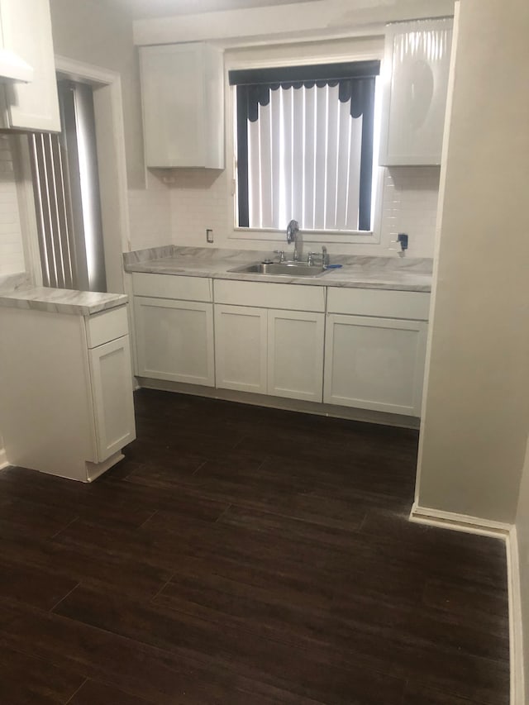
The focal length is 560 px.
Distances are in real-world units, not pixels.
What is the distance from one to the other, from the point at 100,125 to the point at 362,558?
3182mm

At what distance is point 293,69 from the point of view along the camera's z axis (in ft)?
12.4

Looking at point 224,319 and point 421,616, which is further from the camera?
point 224,319

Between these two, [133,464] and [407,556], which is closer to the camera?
[407,556]

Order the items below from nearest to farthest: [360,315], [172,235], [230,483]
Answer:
[230,483]
[360,315]
[172,235]

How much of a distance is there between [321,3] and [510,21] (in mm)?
1832

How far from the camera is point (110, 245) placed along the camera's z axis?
3986mm

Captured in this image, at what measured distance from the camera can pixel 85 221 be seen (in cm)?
424

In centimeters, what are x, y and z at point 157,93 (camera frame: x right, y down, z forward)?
(-73, -178, 387)

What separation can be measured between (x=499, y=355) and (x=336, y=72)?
2369 millimetres

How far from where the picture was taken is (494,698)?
1.68m

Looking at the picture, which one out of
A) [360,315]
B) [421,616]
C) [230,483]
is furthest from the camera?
[360,315]

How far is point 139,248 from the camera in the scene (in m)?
4.09

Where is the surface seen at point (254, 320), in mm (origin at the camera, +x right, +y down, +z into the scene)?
(-68, -213, 3715)

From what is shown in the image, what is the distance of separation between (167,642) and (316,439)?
1.70 m

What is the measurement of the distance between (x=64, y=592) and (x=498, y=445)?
1838mm

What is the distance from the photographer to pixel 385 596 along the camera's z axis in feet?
6.88

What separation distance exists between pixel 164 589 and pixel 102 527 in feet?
1.74

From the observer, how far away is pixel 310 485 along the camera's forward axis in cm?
287

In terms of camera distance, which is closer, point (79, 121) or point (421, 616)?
point (421, 616)

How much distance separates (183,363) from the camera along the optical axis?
4000 mm

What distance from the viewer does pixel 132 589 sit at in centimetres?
213

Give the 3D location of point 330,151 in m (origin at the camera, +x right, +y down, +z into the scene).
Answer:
(0.45, -1.39, 3.89)
